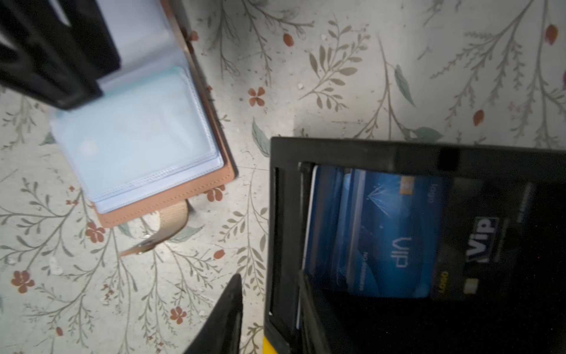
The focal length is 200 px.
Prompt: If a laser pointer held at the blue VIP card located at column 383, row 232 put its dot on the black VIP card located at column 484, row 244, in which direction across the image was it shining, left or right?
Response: Right.

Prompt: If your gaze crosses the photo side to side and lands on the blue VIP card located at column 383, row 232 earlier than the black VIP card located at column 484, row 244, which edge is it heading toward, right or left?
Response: Right.

